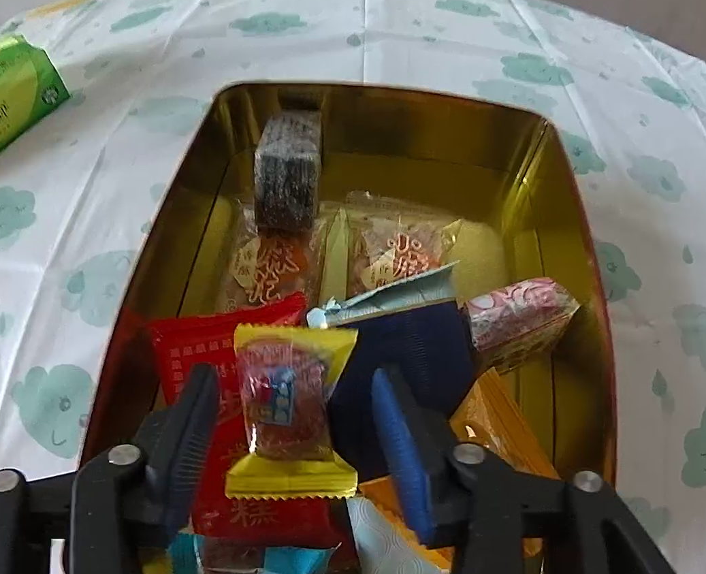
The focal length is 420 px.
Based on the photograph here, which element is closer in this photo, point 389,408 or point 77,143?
point 389,408

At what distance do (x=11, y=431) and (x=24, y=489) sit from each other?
14.1 cm

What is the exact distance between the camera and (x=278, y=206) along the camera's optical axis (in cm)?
17.2

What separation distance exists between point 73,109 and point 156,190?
0.14 metres

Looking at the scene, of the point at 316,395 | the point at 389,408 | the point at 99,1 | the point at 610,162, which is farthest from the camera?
the point at 99,1

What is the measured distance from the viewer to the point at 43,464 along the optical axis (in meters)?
0.14

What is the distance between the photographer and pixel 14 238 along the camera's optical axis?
198mm

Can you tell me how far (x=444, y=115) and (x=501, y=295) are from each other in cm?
9.9

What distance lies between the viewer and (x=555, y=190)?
0.18 metres

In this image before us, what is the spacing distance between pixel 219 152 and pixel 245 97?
0.104 ft

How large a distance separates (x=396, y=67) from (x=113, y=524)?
31.2 centimetres

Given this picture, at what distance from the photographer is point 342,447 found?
127 millimetres

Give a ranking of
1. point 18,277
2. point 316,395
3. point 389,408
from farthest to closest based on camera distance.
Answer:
1. point 18,277
2. point 316,395
3. point 389,408

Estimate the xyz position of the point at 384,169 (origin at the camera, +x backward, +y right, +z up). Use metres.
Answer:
(-0.225, 0.019, 0.064)

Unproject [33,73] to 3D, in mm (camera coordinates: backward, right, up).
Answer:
(-219, -239, 164)

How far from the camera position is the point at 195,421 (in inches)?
3.36

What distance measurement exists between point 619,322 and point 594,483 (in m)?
0.15

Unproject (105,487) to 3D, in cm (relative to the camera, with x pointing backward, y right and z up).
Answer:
(-5.9, -4.3, -3.7)

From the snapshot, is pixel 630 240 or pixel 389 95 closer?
pixel 389 95

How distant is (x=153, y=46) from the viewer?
0.971ft

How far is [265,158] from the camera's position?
0.526 ft

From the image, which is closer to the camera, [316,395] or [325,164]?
[316,395]

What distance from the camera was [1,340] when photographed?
16.8cm
